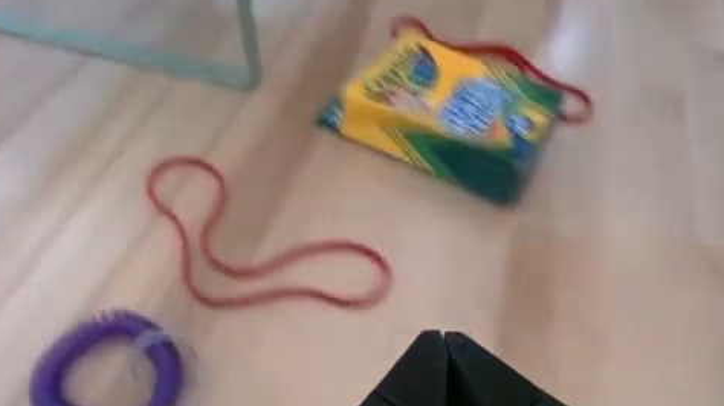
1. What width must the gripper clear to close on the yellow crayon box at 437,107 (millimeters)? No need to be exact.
Approximately 98 millimetres
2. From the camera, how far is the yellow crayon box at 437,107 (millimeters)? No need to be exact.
Approximately 249 millimetres
